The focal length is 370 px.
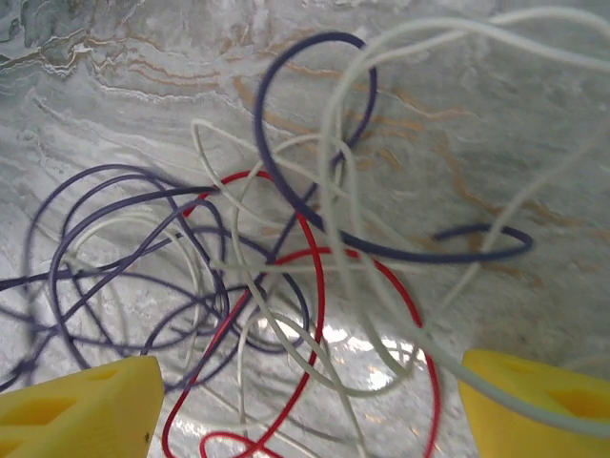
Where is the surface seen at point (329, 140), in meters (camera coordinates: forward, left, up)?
(0.109, -0.007, 0.026)

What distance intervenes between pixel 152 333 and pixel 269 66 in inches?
4.49

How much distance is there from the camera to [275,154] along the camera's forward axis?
11.7 cm

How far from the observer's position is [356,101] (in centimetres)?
10.4

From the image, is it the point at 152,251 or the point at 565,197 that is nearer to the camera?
the point at 565,197

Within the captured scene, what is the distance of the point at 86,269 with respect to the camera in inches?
6.56

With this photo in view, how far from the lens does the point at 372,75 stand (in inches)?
3.97

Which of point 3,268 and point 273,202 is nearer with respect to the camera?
point 273,202

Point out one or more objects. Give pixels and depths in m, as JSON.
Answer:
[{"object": "marbled table", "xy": [114, 85], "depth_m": 0.143}]

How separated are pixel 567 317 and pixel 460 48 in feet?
0.23

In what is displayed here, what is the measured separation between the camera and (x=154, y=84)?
13.4 centimetres

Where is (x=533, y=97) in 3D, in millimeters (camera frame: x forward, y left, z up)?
(86, -53, 31)

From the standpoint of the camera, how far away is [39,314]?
18.8 centimetres

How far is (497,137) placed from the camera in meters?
0.09

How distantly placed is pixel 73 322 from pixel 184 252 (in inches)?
3.29

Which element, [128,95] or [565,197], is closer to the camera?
[565,197]

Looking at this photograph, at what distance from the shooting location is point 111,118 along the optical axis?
0.480ft
